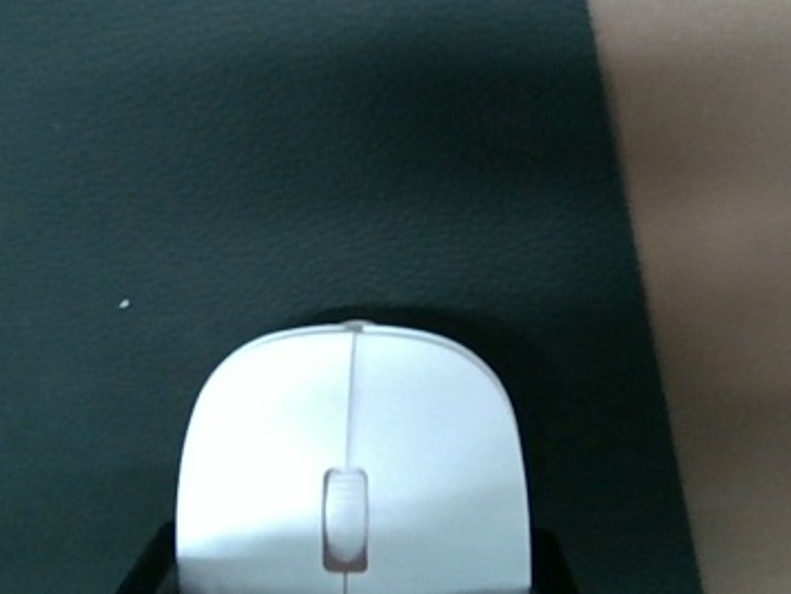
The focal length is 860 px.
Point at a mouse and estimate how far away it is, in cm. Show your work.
Location: (355, 517)
Endpoints: (178, 544), (528, 544)
Size in the image = 528 - 178 = 350 px
Physical size ~ 5.7 cm
Distance = focal length * physical size / size in the image = 860 * 5.7 / 350 = 14.0 cm
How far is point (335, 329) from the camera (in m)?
0.142
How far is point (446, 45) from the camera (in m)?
0.136
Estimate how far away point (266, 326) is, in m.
0.155
